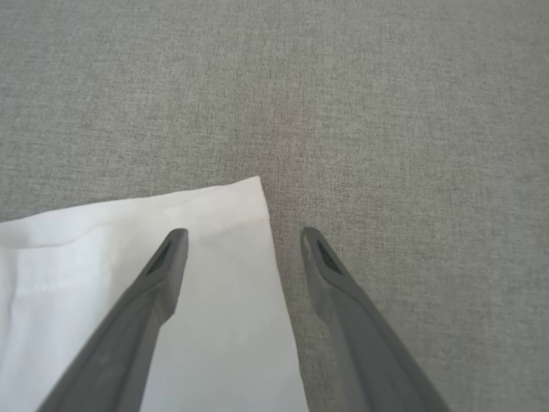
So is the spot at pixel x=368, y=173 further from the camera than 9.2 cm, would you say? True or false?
true
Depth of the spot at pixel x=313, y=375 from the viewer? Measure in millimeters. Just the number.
113
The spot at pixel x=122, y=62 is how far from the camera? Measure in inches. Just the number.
5.6
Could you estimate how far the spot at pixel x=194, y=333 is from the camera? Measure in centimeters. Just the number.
11.2
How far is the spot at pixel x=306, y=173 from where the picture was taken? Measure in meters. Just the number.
0.135
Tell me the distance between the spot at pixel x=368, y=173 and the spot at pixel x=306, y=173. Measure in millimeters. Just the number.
29
